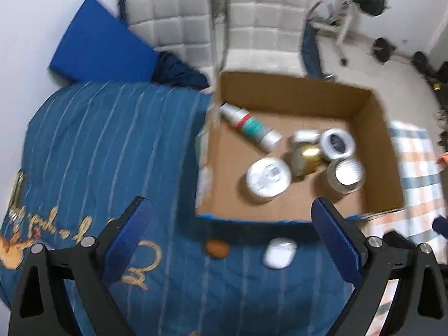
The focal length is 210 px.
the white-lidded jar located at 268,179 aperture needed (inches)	3.1
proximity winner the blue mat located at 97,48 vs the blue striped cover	blue striped cover
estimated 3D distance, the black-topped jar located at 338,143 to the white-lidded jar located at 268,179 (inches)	6.7
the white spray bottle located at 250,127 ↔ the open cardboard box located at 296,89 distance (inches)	4.5
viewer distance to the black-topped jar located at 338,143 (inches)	14.7
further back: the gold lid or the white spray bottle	white spray bottle
